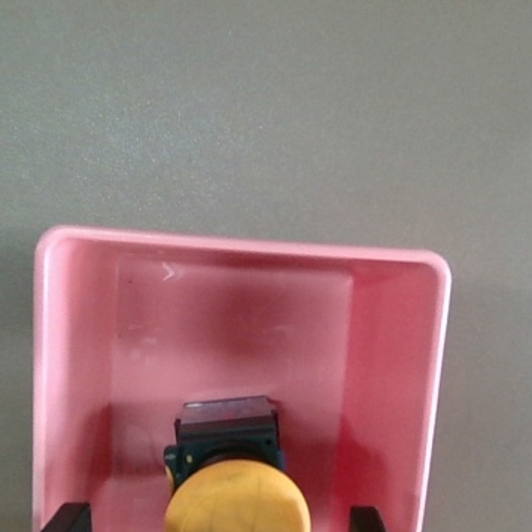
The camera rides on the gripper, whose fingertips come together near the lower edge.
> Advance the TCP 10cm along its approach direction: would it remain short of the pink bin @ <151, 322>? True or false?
False
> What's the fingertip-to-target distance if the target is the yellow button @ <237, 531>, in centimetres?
1.6
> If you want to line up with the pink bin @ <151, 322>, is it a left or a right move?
left
